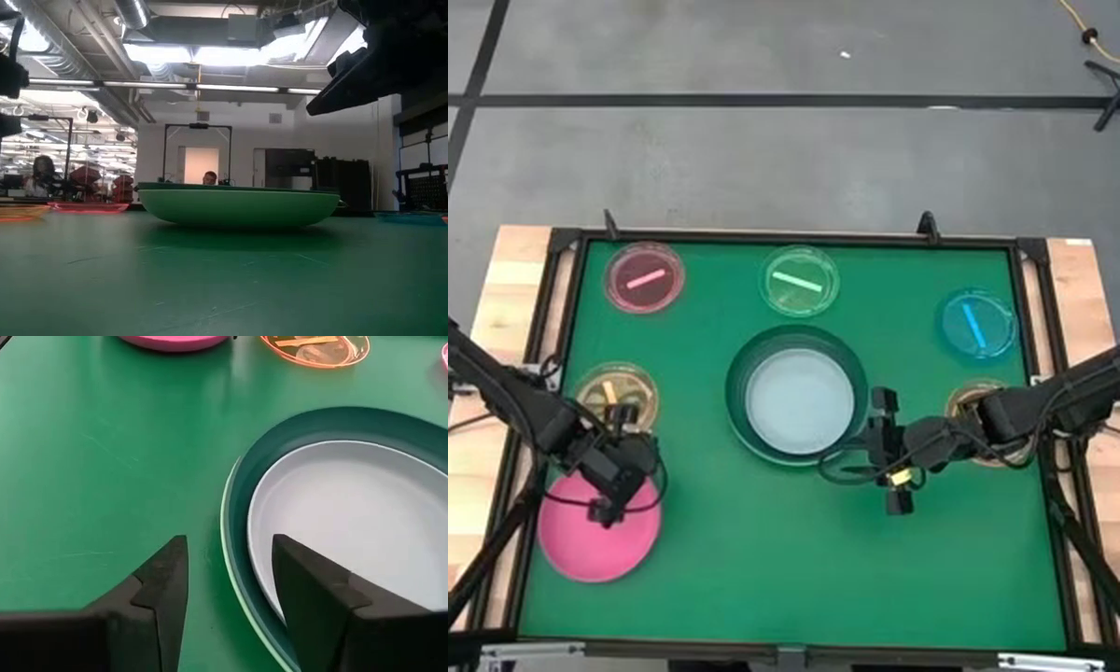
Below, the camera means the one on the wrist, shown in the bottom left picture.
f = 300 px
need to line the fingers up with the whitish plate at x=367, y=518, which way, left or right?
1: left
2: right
2
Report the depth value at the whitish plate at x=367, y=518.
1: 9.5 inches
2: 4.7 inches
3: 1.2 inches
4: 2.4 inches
1
